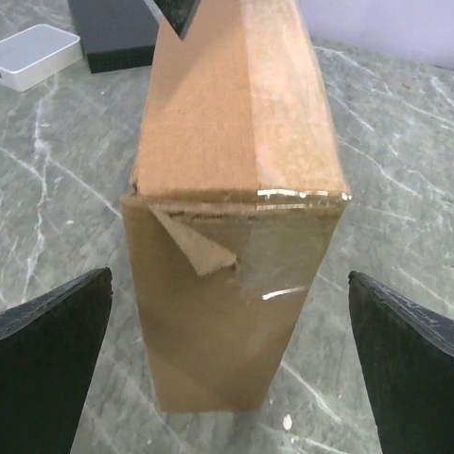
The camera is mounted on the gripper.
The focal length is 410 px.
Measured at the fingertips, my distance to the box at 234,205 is 4.5 centimetres.
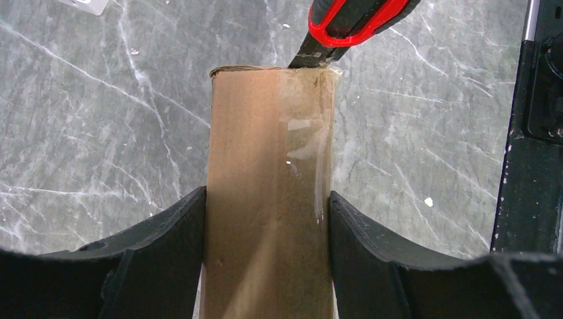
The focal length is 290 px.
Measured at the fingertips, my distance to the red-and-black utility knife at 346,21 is 8.7 centimetres.
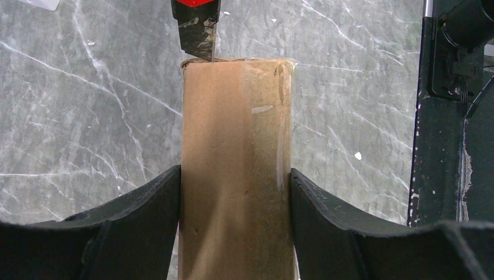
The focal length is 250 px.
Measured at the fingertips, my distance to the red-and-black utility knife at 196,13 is 8.5 centimetres.
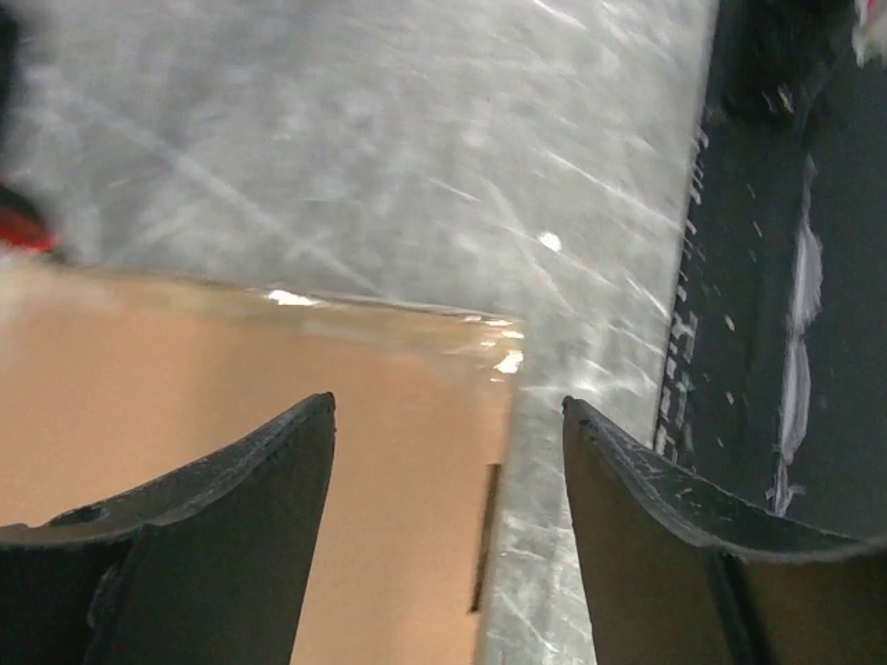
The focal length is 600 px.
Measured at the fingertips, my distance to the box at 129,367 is 19.7 centimetres.
